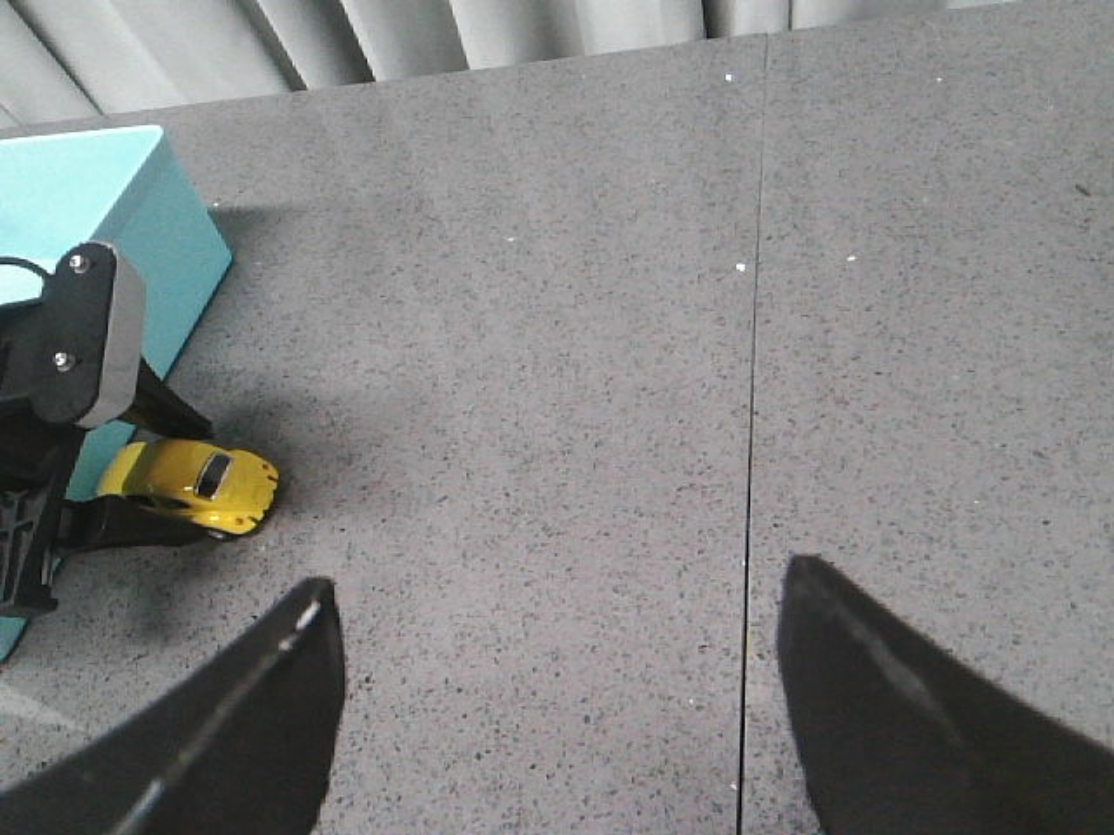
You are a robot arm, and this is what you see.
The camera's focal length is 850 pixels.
1. How wide should I open the fingers to get around the yellow beetle?
Somewhere near 3.9 centimeters.
2. Can you tell how far the yellow beetle is from the camera?
About 42.5 centimeters.
3. How far does the blue box lie from the point of view of this shot?
Around 56.0 centimeters.
